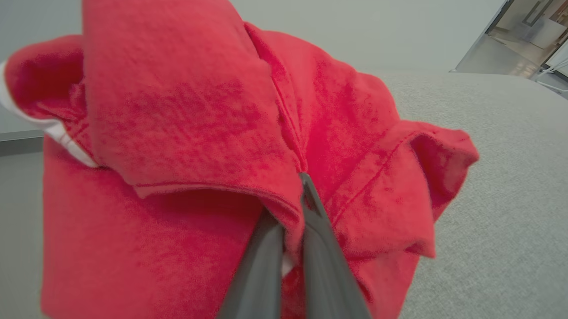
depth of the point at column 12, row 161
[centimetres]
54.5 cm

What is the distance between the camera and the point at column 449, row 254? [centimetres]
16.4 cm

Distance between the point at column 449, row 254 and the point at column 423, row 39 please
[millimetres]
778 mm

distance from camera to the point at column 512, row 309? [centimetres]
14.2 cm

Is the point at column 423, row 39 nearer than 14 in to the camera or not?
no

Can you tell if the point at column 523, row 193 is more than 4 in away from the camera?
yes

